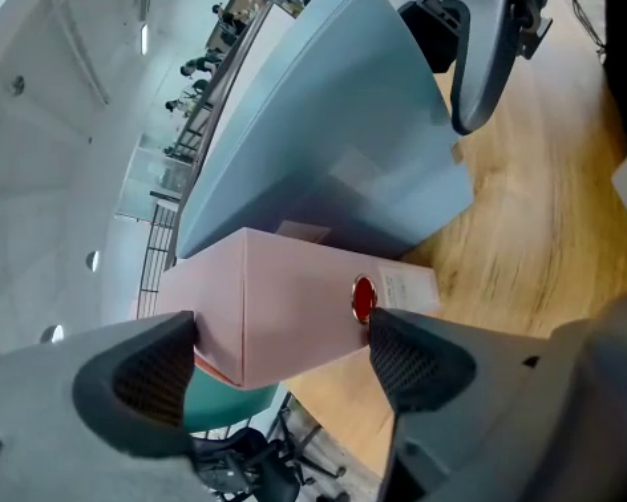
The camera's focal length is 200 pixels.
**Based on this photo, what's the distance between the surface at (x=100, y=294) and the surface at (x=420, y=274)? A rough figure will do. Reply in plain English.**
From the surface at (x=100, y=294) to the surface at (x=420, y=274) it is 697 centimeters.

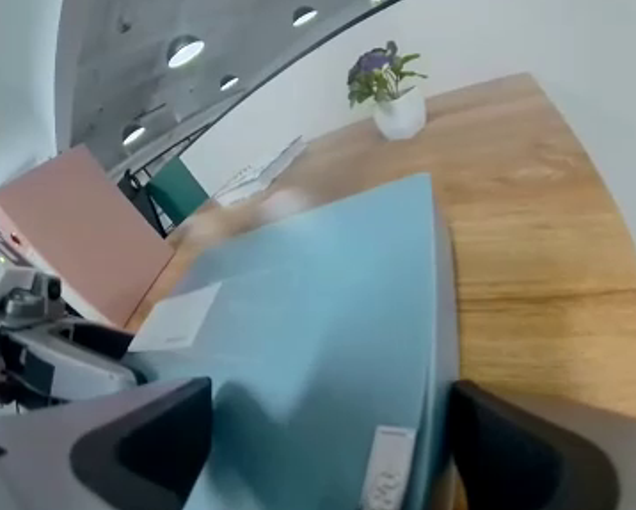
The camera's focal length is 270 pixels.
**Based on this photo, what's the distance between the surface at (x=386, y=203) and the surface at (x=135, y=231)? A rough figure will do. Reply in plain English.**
From the surface at (x=386, y=203) to the surface at (x=135, y=231) it is 57 centimeters.

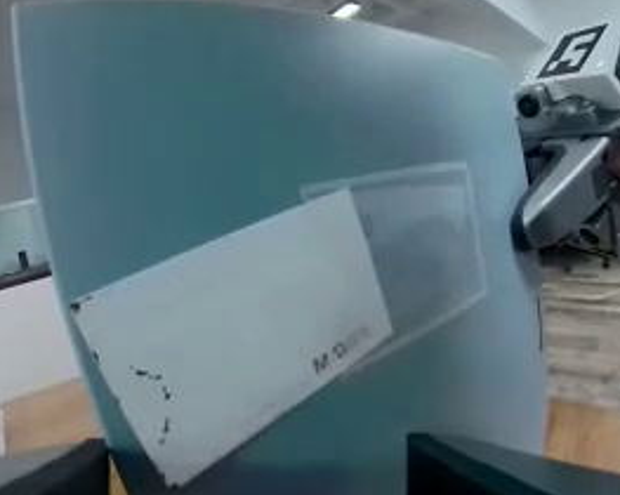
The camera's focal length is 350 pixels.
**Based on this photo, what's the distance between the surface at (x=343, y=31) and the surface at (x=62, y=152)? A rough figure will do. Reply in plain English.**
From the surface at (x=343, y=31) to the surface at (x=62, y=152) it is 10 centimeters.

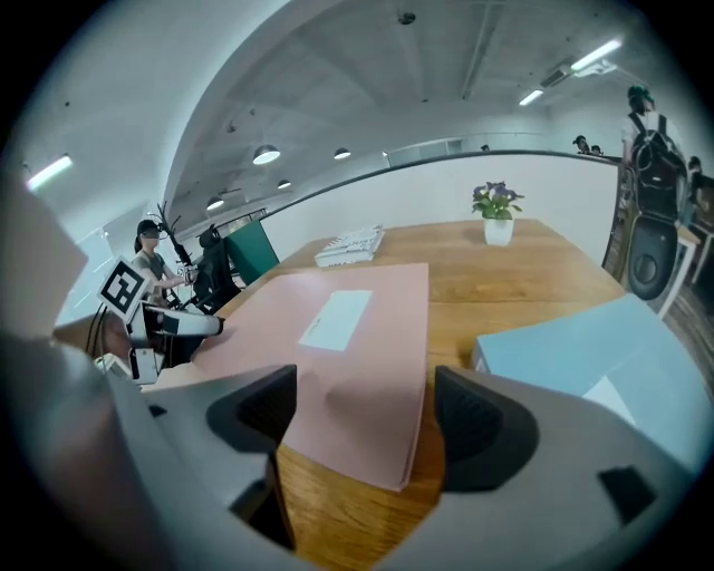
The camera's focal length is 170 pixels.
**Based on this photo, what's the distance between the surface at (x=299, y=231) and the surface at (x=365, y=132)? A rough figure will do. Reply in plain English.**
From the surface at (x=299, y=231) to the surface at (x=365, y=132) it is 569 centimeters.

